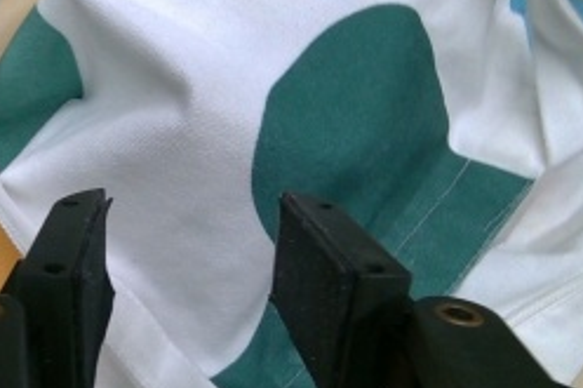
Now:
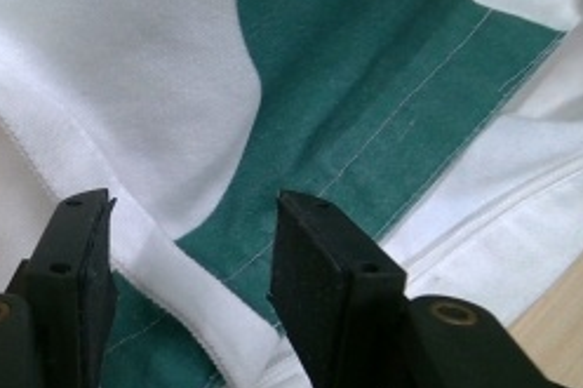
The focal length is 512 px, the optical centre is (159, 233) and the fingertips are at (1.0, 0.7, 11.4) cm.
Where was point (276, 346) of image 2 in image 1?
out of view
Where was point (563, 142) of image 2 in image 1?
[546, 272]
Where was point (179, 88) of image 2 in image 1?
[212, 258]
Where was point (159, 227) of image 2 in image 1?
[195, 366]
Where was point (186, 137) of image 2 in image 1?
[220, 295]
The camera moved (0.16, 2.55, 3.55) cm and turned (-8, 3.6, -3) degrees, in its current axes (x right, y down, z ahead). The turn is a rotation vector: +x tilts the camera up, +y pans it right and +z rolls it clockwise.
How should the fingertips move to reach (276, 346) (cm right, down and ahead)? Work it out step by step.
Same point in image 1: out of view, so can't triangulate
Estimated depth ≈ 14.3 cm
Right of the camera = (x - centre x) · depth / focal length = (276 - 159) · 14.3 / 512 = 3.3 cm
Down from the camera = (y - centre y) · depth / focal length = (346 - 233) · 14.3 / 512 = 3.2 cm
Offset = (right, down, depth) - fingertips = (3.3, 3.2, 14.3) - (1.0, 0.7, 11.4) = (2.3, 2.5, 2.9) cm
Between the fingers? no
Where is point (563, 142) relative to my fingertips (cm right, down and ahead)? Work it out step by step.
Same point in image 1: (546, 272)
Lens distortion: small
With the camera's turn undone = (546, 272) rotated by (8, -3.6, 3) degrees = (496, 219)
Parallax in y = 219 - 142 = 77 px
Pixels from centre = 219 - 233 = -14 px
Depth = (focal length · move down - pixels from centre · move ahead) / parallax = (512 · 2.55 - (-14) · 3.55) / 77 = (1305.6 - (-49.7)) / 77 = 1355.3 / 77 = 17.6 cm
Right of the camera = (x - centre x) · depth / focal length = (563 - 159) · 17.6 / 512 = 13.9 cm
Down from the camera = (y - centre y) · depth / focal length = (142 - 233) · 17.6 / 512 = -3.1 cm
Offset = (right, down, depth) - fingertips = (13.9, -3.1, 17.6) - (1.0, 0.7, 11.4) = (12.9, -3.8, 6.2) cm
Between the fingers? no
